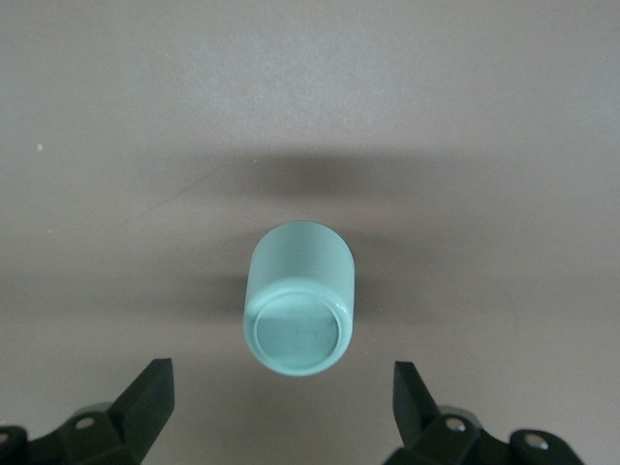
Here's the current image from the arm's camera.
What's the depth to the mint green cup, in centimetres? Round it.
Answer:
about 19 centimetres
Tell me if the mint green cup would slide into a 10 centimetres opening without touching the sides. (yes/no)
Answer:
yes
